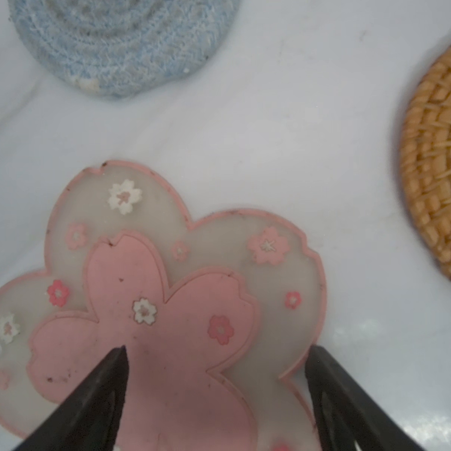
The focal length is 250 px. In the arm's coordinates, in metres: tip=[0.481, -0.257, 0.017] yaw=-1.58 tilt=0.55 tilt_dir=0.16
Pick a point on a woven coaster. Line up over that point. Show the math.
Woven coaster: pixel (117, 47)
Where the gripper would land: (218, 359)
Gap right in the image ≈ -0.044 m
Gap up in the image ≈ 0.124 m
Image right, in the arm's axes = (cos(yaw), sin(yaw)) = (cos(-1.58), sin(-1.58)) = (-0.009, -1.000)
Image up, in the arm's axes = (-sin(yaw), cos(yaw)) = (1.000, -0.009)
Move = gap right * image right + gap up * image up = -0.044 * (-0.009, -1.000) + 0.124 * (1.000, -0.009) = (0.124, 0.043) m
Goal = tip + move = (0.481, -0.257) + (0.124, 0.043) = (0.605, -0.214) m
Distance to move = sqrt(0.124^2 + 0.043^2) = 0.131 m
Lined up already (within 0.02 m)? 0.131 >= 0.02, so no
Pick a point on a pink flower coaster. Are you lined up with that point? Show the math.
Pink flower coaster: pixel (207, 293)
Where the gripper would land: (218, 359)
Gap right in the image ≈ -0.004 m
Gap up in the image ≈ 0.024 m
Image right, in the arm's axes = (cos(yaw), sin(yaw)) = (cos(-1.58), sin(-1.58)) = (-0.009, -1.000)
Image up, in the arm's axes = (-sin(yaw), cos(yaw)) = (1.000, -0.009)
Move = gap right * image right + gap up * image up = -0.004 * (-0.009, -1.000) + 0.024 * (1.000, -0.009) = (0.024, 0.004) m
Goal = tip + move = (0.481, -0.257) + (0.024, 0.004) = (0.505, -0.253) m
Distance to move = sqrt(0.024^2 + 0.004^2) = 0.024 m
Lined up (within 0.02 m)? 0.024 >= 0.02, so no
